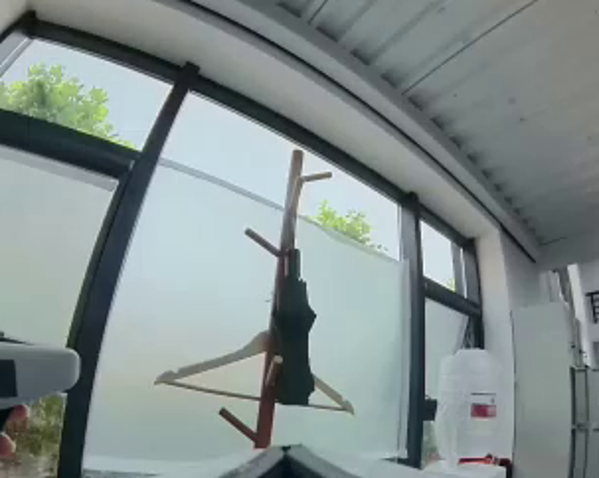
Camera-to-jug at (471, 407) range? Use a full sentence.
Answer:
From the viewpoint of this photo, the jug at (471, 407) is 38.5 inches away.
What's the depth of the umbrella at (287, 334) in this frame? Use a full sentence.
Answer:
Relative to the camera, the umbrella at (287, 334) sits at a depth of 21.3 inches.
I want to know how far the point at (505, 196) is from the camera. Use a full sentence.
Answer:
From the viewpoint of this photo, the point at (505, 196) is 97.5 inches away.
